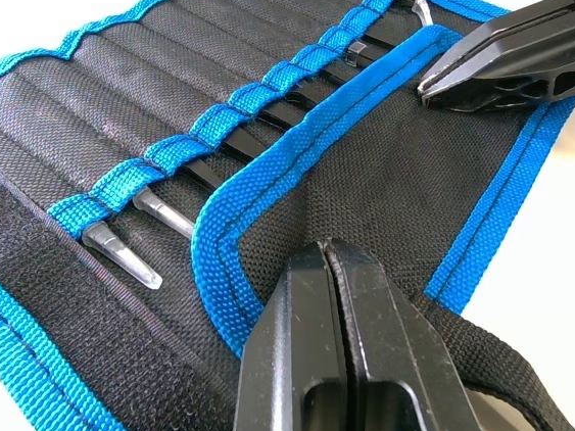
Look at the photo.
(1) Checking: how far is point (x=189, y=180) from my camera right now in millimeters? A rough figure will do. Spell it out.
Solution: One hundred eight millimetres
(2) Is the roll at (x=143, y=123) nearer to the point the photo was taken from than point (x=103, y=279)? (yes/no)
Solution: No
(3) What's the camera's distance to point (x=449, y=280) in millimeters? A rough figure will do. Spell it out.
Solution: One hundred three millimetres
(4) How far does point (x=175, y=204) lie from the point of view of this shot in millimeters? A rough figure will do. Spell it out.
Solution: One hundred three millimetres
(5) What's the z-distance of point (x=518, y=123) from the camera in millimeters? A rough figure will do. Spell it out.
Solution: One hundred thirty-six millimetres
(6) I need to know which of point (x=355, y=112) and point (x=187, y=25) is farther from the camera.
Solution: Point (x=187, y=25)
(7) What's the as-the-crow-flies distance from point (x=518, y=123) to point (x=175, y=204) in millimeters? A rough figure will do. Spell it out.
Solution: One hundred sixteen millimetres
